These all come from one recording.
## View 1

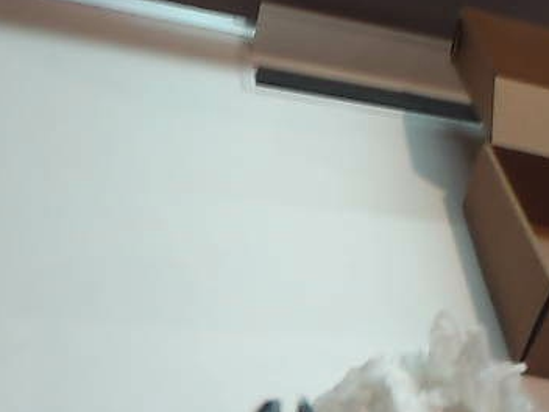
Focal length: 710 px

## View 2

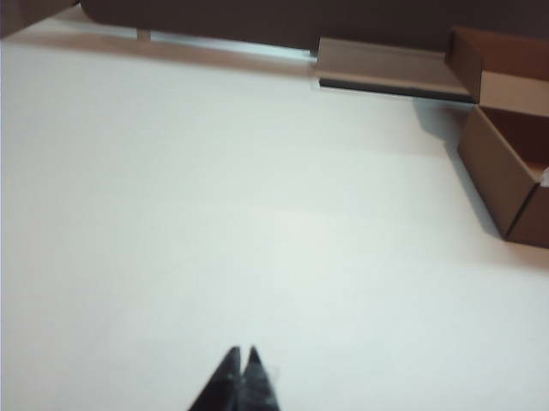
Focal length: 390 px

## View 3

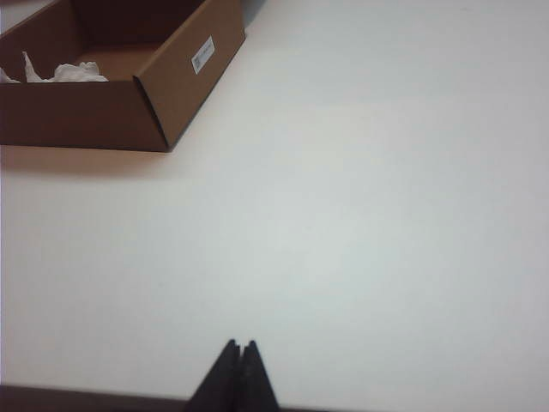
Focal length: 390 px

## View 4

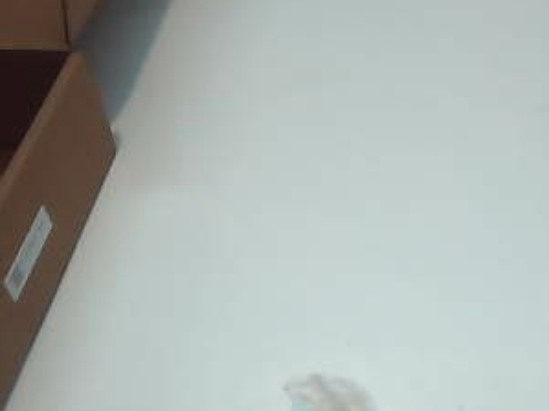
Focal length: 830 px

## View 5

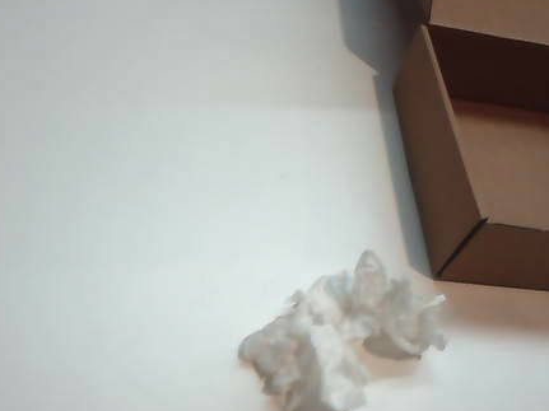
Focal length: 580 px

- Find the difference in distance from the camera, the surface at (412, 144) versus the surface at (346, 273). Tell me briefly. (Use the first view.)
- 19.1 cm behind.
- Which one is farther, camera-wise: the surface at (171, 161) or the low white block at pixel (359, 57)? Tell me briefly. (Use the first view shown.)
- The low white block at pixel (359, 57) sits farther back.
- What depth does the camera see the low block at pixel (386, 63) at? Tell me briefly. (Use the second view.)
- The low block at pixel (386, 63) sits about 70.5 cm away.
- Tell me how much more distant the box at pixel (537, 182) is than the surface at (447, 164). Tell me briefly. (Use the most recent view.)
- The gap is 8.1 cm.
